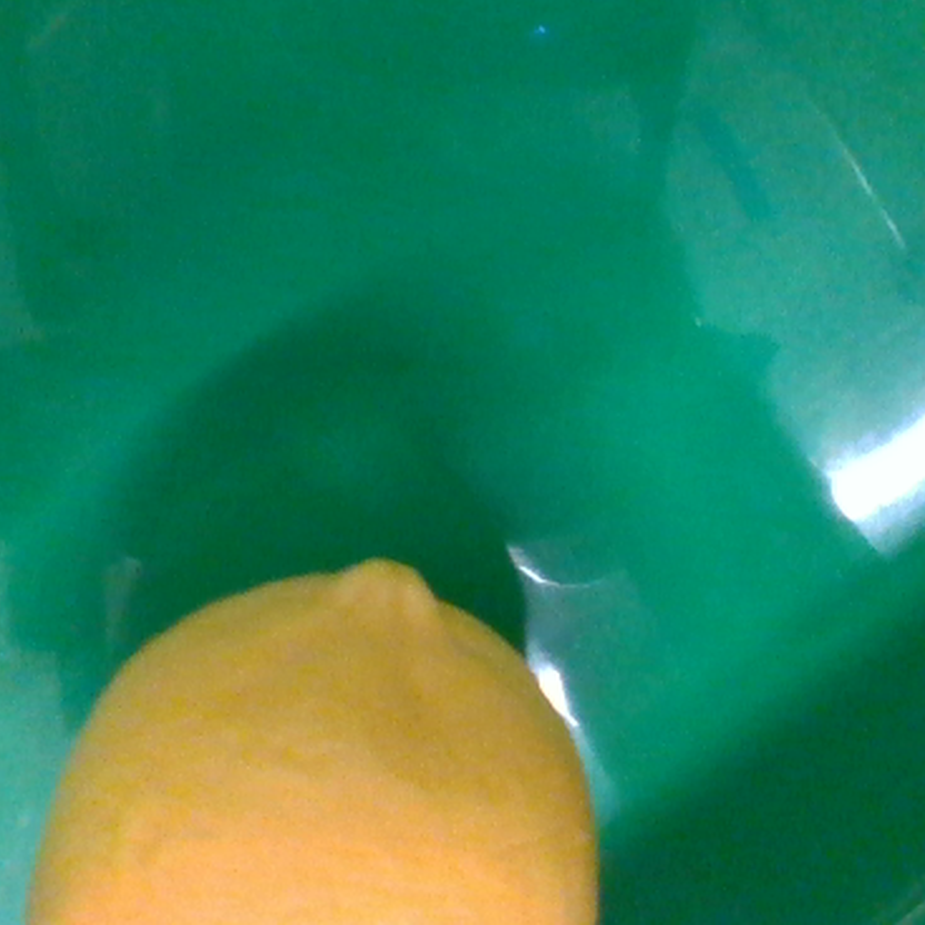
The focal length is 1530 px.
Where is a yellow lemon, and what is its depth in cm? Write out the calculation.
Position in the image: (326, 749)
Endpoints: (79, 742), (570, 742)
Size in the image = 570 - 79 = 491 px
Real size ≈ 4.5 cm
Depth = focal length × real size / size in the image = 1530 × 4.5 / 491 = 14.0 cm
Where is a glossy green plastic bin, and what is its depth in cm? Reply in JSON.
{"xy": [651, 180], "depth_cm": 16.7}
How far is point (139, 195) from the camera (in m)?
0.161
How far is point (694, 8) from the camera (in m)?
0.164
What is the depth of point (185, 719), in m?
0.134
